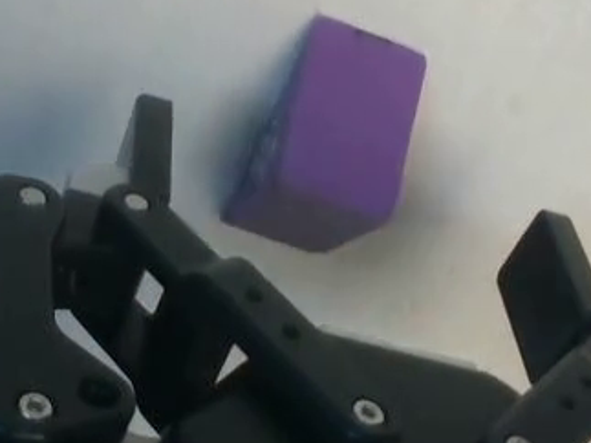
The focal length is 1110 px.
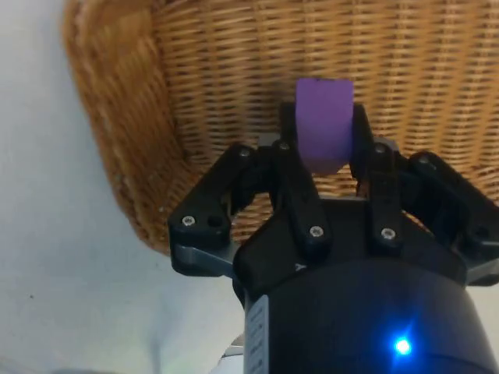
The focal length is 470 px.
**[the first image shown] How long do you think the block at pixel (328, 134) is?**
0.056 metres

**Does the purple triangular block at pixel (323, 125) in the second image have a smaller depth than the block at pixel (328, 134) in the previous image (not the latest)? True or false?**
True

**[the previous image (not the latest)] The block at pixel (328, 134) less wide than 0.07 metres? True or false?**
True

